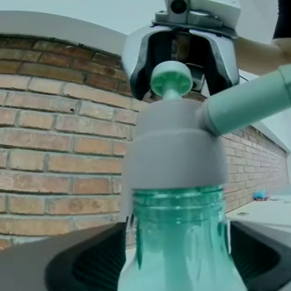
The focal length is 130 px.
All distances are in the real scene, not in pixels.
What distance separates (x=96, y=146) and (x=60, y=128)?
124mm

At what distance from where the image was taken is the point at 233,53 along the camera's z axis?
0.100 metres

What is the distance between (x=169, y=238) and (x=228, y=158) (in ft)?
2.731

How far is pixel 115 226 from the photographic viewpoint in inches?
3.06

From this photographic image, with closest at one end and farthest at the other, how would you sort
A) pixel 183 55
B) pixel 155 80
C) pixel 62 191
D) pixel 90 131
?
pixel 155 80 → pixel 183 55 → pixel 62 191 → pixel 90 131

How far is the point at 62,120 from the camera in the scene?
39.4cm

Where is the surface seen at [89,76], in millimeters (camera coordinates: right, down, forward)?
(-205, -243, 460)

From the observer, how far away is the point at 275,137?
1108mm

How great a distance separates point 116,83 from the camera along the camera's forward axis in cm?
50.0

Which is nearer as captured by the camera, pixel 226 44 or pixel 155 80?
pixel 155 80

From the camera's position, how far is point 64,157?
374 mm

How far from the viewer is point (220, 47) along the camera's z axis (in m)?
0.105

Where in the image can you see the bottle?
(178,286)

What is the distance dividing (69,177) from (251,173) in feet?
3.870

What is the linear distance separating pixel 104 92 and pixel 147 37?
1.271ft

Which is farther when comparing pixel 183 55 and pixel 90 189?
pixel 90 189

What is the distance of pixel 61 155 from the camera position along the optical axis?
1.216 feet

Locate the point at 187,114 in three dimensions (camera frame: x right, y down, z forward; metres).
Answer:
(0.020, -0.016, 0.065)
